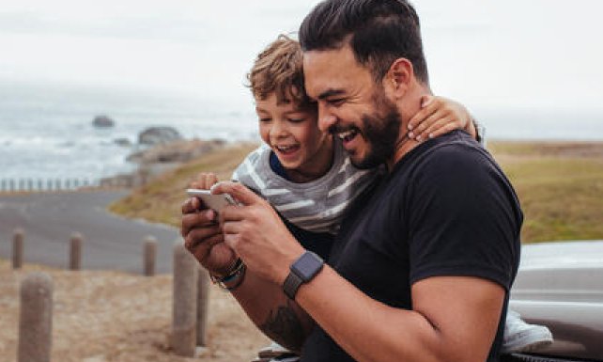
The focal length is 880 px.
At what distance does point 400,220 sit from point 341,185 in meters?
0.54

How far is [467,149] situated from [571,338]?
86 cm

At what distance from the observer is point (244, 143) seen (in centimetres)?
6787

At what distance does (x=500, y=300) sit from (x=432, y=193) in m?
0.25

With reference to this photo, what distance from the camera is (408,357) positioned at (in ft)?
5.78

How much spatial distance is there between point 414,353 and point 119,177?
51.0m

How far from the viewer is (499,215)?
1748 mm

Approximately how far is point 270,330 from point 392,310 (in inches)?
30.6

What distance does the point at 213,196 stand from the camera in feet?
7.14

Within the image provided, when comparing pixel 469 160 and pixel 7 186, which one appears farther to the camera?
pixel 7 186

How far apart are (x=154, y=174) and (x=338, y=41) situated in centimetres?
5099

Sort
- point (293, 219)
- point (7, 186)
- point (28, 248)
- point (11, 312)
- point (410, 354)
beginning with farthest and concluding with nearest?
1. point (7, 186)
2. point (28, 248)
3. point (11, 312)
4. point (293, 219)
5. point (410, 354)

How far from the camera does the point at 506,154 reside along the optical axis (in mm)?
36865

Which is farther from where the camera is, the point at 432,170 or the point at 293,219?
the point at 293,219

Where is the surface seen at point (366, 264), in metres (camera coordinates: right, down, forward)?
(0.14, 0.18, 1.92)

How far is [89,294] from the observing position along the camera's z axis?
1162cm

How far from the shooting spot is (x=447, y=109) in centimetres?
203

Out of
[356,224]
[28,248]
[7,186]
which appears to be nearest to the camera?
[356,224]

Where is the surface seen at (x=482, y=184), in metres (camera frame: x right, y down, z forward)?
(0.36, 0.01, 1.76)

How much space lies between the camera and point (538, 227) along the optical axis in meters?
19.0

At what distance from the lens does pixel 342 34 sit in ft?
6.64

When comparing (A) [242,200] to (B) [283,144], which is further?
(B) [283,144]

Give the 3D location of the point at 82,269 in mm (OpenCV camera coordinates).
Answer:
(-4374, 1761, 17579)
